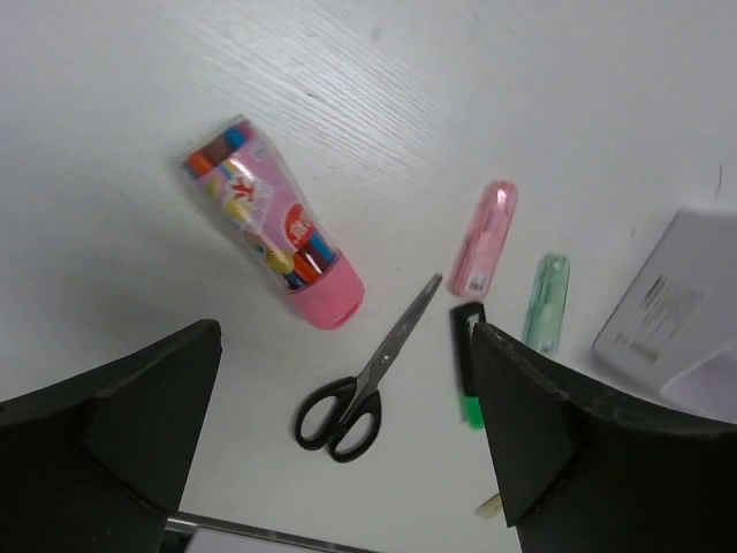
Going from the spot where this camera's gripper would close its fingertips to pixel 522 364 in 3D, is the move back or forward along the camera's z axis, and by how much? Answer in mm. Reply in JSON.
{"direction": "back", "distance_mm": 46}

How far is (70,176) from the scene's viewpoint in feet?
0.794

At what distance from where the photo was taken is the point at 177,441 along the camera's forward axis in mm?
117

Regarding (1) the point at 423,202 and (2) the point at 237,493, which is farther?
(2) the point at 237,493

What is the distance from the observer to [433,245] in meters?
0.315

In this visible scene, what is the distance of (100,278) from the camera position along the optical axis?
0.859 ft

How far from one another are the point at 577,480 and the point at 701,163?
1.286 ft

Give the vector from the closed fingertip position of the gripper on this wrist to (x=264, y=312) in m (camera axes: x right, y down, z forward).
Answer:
(-0.057, 0.004, 0.146)

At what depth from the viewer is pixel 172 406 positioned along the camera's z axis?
0.113m

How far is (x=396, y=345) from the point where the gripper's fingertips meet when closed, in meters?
0.184

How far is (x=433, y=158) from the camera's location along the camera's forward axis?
0.296 metres

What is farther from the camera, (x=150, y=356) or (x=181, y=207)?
(x=181, y=207)

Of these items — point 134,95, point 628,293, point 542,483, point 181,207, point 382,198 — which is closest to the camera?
point 542,483

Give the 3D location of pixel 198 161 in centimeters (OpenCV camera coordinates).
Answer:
(-7.9, -5.8, 22.1)

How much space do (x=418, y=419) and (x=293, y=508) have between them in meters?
0.120

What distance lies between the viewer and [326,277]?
0.255 metres

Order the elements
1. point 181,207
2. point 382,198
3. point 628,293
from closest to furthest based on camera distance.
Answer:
point 181,207 < point 382,198 < point 628,293

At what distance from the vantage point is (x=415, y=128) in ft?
0.940

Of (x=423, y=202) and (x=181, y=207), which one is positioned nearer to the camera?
(x=181, y=207)

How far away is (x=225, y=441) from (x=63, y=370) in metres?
0.113

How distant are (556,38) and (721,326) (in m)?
0.225

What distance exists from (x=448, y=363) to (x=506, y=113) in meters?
0.185

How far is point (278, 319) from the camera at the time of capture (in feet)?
0.985

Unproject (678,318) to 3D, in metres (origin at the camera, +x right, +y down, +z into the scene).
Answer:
(0.238, 0.028, 0.334)

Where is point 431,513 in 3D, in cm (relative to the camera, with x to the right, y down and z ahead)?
(6.3, 20.4, 39.4)

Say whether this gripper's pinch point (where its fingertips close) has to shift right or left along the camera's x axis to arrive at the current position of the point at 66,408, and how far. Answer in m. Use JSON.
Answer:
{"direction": "left", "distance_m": 0.045}

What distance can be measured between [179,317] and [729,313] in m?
0.367
